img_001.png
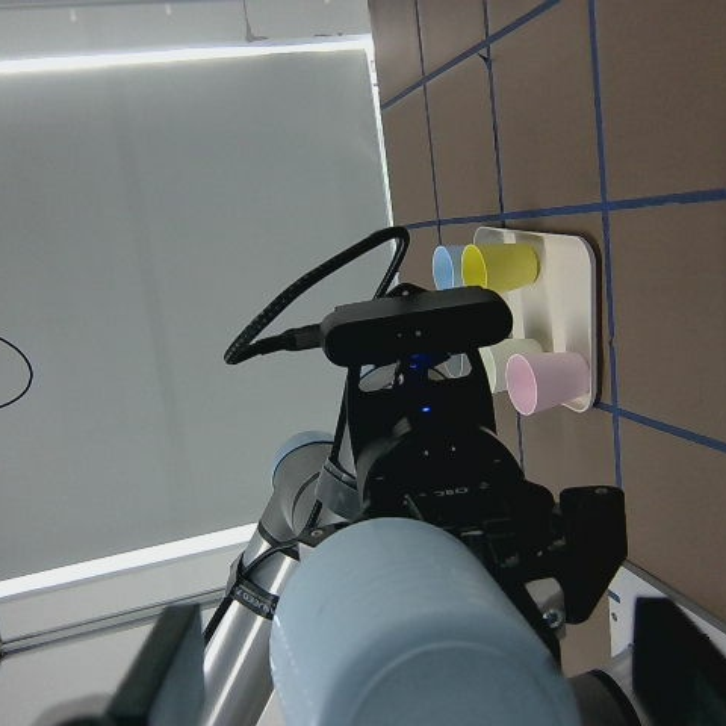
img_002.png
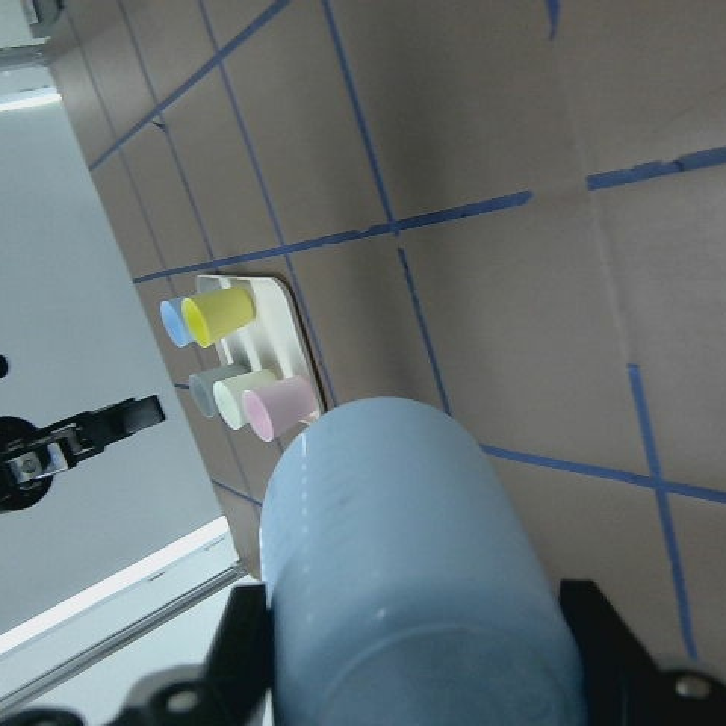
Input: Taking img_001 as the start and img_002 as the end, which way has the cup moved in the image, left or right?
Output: left
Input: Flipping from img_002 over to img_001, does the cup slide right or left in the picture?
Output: right
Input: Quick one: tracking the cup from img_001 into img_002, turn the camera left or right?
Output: left
